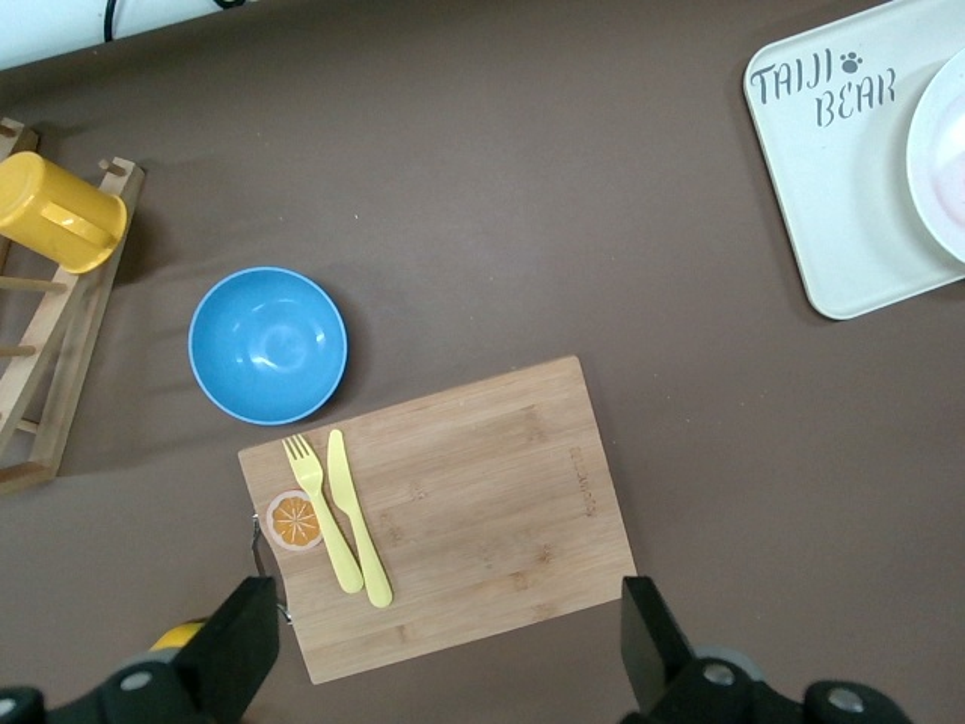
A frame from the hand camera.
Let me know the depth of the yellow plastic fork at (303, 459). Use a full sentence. The yellow plastic fork at (303, 459) has a depth from the camera of 21.2 inches.
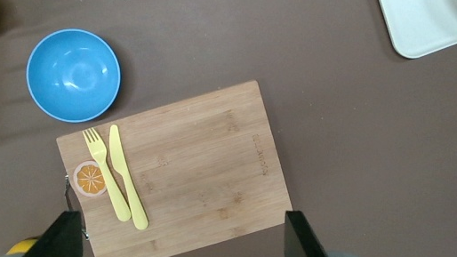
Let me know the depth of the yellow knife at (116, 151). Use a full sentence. The yellow knife at (116, 151) has a depth from the camera of 21.3 inches.
